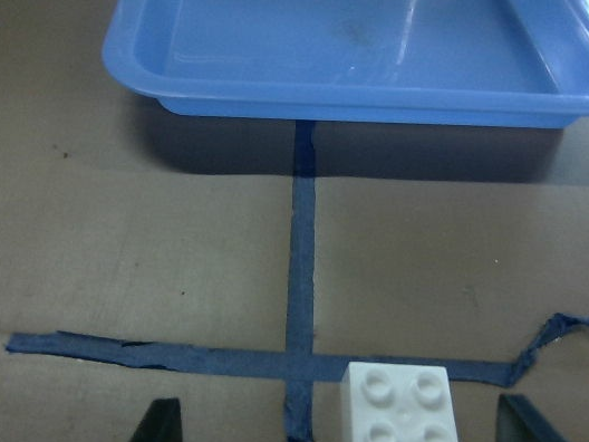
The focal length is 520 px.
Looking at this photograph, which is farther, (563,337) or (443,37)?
(443,37)

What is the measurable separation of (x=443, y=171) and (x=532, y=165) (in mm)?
47

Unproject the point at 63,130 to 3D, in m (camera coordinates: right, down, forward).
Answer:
(-0.111, -0.044, 0.249)

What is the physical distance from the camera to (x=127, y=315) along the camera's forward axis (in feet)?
0.627

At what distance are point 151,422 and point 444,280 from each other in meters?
0.127

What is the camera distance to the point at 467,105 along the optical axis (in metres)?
0.229

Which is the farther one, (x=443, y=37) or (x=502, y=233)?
(x=443, y=37)

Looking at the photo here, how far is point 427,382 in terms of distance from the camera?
160 mm

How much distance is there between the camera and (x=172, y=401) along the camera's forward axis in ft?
0.467

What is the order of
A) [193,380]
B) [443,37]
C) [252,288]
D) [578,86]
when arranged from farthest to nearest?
[443,37] → [578,86] → [252,288] → [193,380]

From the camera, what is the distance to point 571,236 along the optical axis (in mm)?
227

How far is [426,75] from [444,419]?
0.201 metres

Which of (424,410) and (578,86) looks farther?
(578,86)

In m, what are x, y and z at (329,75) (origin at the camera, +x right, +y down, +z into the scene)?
(0.020, -0.081, 0.287)

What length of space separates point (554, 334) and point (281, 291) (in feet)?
0.348

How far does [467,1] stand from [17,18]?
0.941 feet

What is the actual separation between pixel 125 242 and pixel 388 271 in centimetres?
10.8

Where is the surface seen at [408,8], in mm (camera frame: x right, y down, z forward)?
(75, -140, 338)

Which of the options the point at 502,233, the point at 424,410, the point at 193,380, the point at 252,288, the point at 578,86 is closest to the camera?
the point at 424,410

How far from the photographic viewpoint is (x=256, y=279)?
0.669ft

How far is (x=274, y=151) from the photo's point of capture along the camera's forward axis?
0.813 ft

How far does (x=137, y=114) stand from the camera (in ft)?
0.848

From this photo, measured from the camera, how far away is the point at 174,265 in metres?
0.206
